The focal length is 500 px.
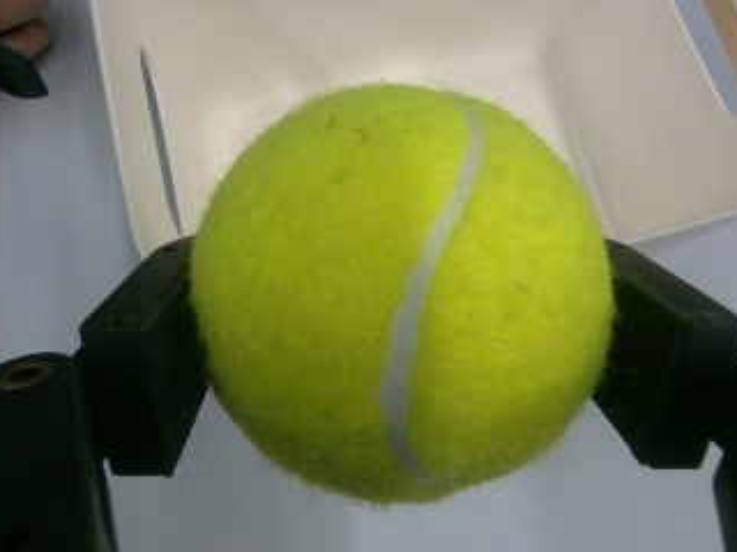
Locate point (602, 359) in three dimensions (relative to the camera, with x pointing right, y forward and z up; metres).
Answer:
(0.034, 0.074, -0.012)

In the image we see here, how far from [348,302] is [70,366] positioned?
1.65 inches

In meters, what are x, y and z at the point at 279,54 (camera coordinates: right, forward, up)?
(-0.053, 0.296, 0.133)

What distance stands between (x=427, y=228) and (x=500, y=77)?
30.8 cm

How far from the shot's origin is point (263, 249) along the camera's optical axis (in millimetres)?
65

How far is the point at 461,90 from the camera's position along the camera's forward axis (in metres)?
0.326

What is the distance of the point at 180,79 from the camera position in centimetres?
25.1

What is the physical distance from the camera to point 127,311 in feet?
0.237

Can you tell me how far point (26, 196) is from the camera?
28.9 centimetres

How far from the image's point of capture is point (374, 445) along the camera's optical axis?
6.5 cm

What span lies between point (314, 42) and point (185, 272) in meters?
0.258

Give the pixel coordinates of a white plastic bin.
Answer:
(611, 104)

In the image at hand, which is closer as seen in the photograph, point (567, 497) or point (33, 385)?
point (33, 385)

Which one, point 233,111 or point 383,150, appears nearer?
point 383,150

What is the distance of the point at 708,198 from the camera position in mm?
244

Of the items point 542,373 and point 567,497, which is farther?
point 567,497

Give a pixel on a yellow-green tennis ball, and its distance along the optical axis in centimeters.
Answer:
[399, 295], 6.0 centimeters

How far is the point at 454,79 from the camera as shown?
0.327 m

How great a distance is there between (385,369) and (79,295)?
271 millimetres
